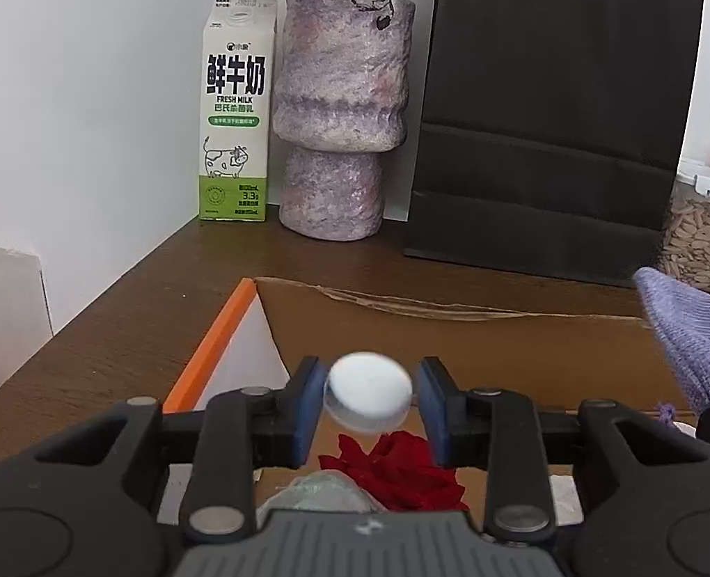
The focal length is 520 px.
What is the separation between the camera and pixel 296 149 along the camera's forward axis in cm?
49.2

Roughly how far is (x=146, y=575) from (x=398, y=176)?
1.734ft

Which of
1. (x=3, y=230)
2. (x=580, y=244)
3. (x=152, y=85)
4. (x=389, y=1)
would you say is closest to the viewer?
(x=389, y=1)

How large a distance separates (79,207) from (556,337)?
26.51 inches

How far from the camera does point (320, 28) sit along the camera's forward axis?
41.7cm

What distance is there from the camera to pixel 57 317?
78.8 cm

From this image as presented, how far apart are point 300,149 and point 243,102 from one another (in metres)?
0.077

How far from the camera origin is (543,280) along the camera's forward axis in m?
0.484

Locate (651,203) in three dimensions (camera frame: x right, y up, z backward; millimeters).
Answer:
(285, 77, -438)

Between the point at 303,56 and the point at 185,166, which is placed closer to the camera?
the point at 303,56

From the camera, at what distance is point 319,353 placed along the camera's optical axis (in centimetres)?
29.3

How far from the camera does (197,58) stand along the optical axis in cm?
56.2

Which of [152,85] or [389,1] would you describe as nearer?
[389,1]

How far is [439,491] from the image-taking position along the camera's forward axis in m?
0.185

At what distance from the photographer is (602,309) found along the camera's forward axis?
0.439m

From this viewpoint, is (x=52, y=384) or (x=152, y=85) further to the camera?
(x=152, y=85)

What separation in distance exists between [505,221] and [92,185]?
556mm

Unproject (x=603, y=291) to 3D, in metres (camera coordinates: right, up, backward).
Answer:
(0.241, -0.007, -0.468)

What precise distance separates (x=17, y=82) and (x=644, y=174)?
2.704 feet

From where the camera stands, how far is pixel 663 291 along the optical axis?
182 millimetres

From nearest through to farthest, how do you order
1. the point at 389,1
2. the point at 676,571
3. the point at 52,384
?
the point at 676,571
the point at 52,384
the point at 389,1

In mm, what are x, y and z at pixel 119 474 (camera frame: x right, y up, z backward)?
(-36, -29, -70)

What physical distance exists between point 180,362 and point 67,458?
25.4cm
